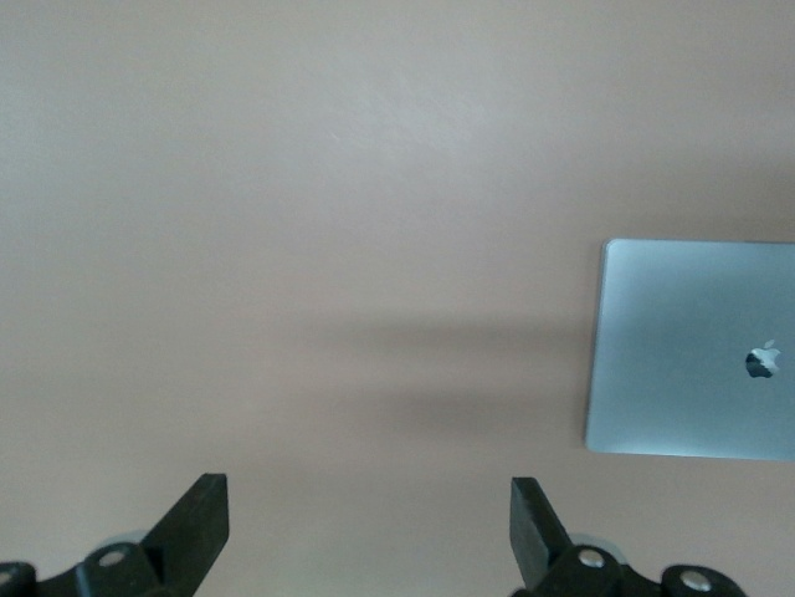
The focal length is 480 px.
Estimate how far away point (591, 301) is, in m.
0.451
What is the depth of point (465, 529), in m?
0.502
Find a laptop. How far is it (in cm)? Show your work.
Pixel: (693, 372)
Edges: (689, 455), (696, 241)
Size in pixels = sqrt((696 - 689)**2 + (455 - 241)**2) = 214 px
Physical size ~ 20.8 cm
Distance = focal length * physical size / size in pixels = 480 * 20.8 / 214 = 46.7 cm
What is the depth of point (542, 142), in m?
0.427
